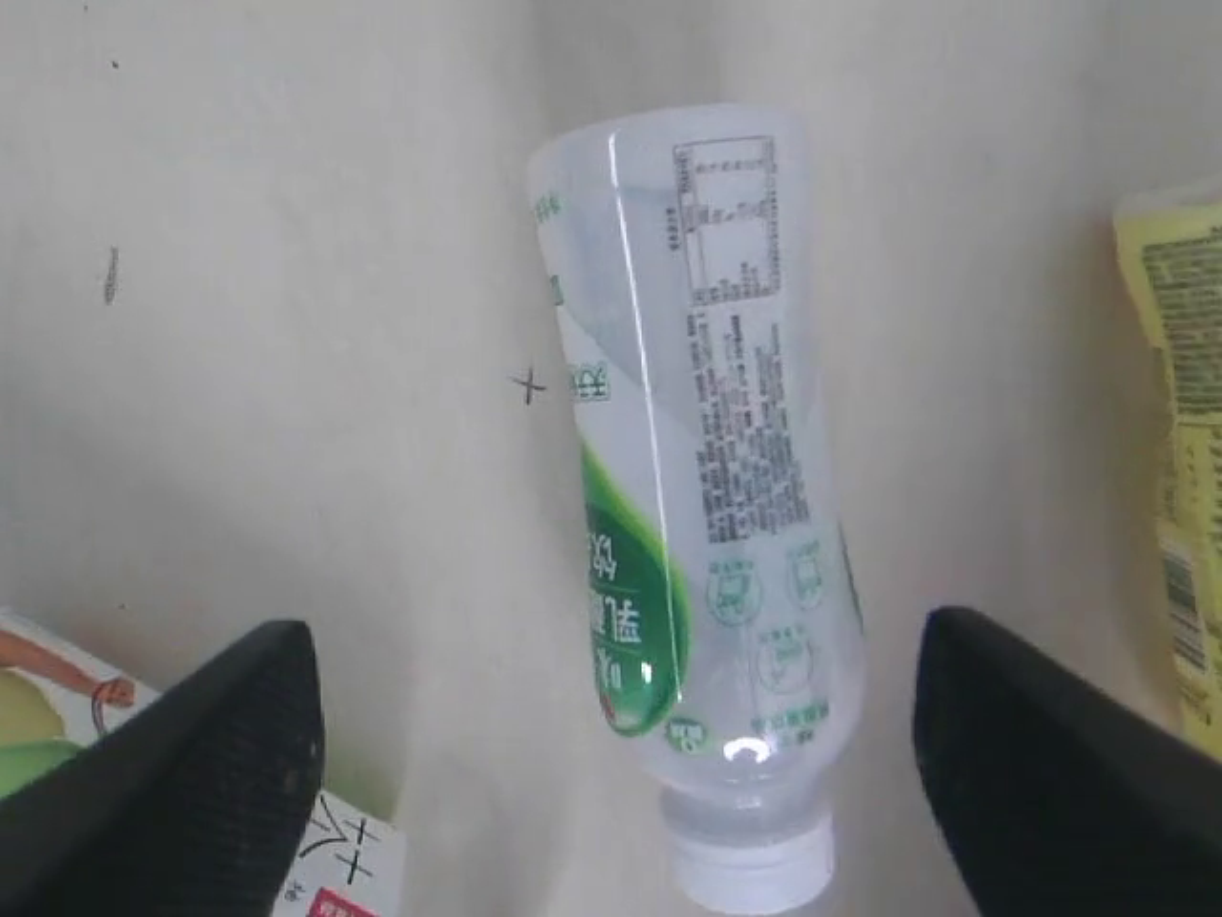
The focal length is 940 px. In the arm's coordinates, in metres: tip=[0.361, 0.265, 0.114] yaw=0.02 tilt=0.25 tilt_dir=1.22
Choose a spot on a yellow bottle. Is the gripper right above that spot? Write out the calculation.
Yellow bottle: pixel (1188, 533)
Spot straight below the gripper: (558, 481)
Error right in the image ≈ 0.161 m
Error up in the image ≈ -0.008 m
Image right, in the arm's axes = (cos(yaw), sin(yaw)) = (cos(0.02), sin(0.02)) = (1.000, 0.020)
Image up, in the arm's axes = (-sin(yaw), cos(yaw)) = (-0.020, 1.000)
Move = error right · image right + error up · image up = 0.161 · (1.000, 0.020) + (-0.008) · (-0.020, 1.000) = (0.161, -0.005) m
Target = tip + move = (0.361, 0.265) + (0.161, -0.005) = (0.522, 0.260) m
Distance to move = √(0.161² + (-0.005)²) = 0.161 m
Lined up (within 0.02 m)? 0.161 ≥ 0.02, so no
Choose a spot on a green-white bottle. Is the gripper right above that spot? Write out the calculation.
Green-white bottle: pixel (699, 480)
Spot straight below the gripper: (558, 481)
Error right in the image ≈ 0.023 m
Error up in the image ≈ 0.015 m
Image right, in the arm's axes = (cos(yaw), sin(yaw)) = (cos(0.02), sin(0.02)) = (1.000, 0.020)
Image up, in the arm's axes = (-sin(yaw), cos(yaw)) = (-0.020, 1.000)
Move = error right · image right + error up · image up = 0.023 · (1.000, 0.020) + 0.015 · (-0.020, 1.000) = (0.023, 0.015) m
Target = tip + move = (0.361, 0.265) + (0.023, 0.015) = (0.384, 0.280) m
Distance to move = √(0.023² + 0.015²) = 0.027 m
Lined up (within 0.02 m)? 0.027 ≥ 0.02, so no
